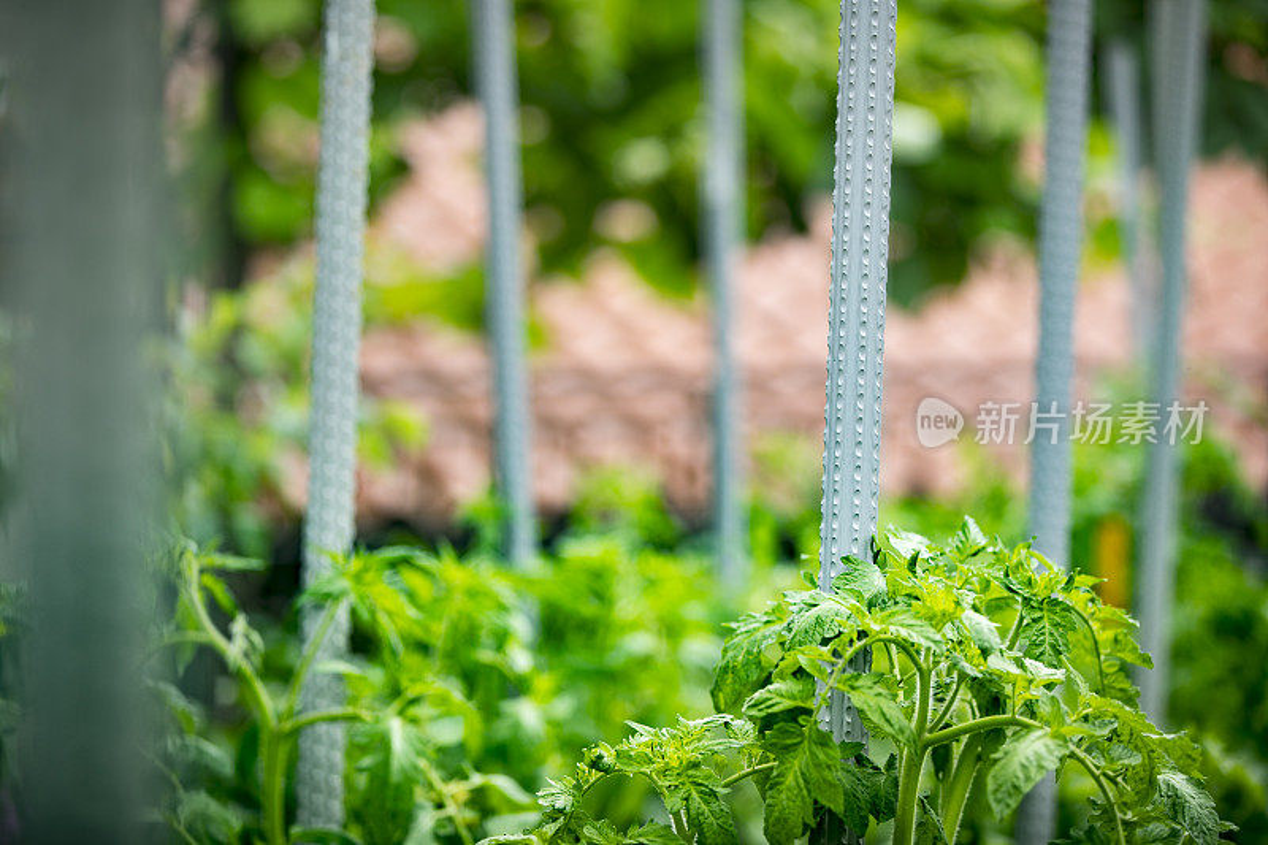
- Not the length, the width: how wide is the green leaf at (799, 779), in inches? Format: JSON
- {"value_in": 1.4}
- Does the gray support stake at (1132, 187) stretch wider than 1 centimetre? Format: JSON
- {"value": true}
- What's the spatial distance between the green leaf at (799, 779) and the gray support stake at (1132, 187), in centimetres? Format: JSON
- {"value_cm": 137.4}
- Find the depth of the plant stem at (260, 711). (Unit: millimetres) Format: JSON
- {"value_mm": 1010}
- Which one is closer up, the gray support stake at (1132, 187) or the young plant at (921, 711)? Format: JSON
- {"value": "young plant"}
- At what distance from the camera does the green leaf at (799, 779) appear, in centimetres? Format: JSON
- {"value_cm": 82.9}
